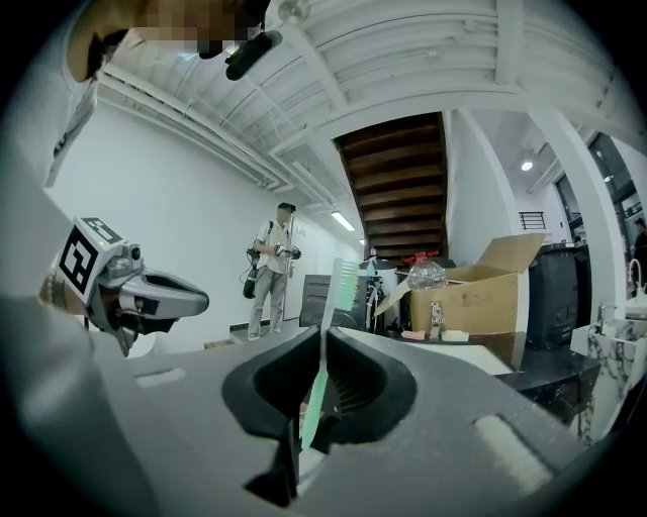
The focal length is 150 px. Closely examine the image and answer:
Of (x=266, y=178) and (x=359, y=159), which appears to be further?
(x=266, y=178)

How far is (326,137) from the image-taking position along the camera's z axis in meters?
1.410

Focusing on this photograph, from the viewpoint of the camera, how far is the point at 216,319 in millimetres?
1564

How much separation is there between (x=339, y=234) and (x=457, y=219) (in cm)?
286.5

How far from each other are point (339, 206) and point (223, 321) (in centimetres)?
283.0

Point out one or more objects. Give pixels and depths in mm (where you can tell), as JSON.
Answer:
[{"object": "cardboard box", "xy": [490, 287]}, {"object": "toothbrush", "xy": [333, 302]}, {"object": "person", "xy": [270, 266], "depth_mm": 1621}]

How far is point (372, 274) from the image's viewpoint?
4.223 feet

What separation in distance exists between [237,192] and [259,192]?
373mm

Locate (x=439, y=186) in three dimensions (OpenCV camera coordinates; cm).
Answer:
(142.4, -85.2, 153.3)

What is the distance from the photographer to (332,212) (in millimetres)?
3026

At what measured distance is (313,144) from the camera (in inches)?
59.61

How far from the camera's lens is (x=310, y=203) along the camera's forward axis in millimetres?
2942

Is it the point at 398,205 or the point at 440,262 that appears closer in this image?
the point at 440,262

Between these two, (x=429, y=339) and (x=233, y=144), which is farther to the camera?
(x=233, y=144)

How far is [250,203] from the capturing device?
6.659ft

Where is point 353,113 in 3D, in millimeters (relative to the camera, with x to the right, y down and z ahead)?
(270, -1307, 1097)

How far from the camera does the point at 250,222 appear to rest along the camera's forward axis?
6.668ft

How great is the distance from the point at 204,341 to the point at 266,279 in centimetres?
110.4
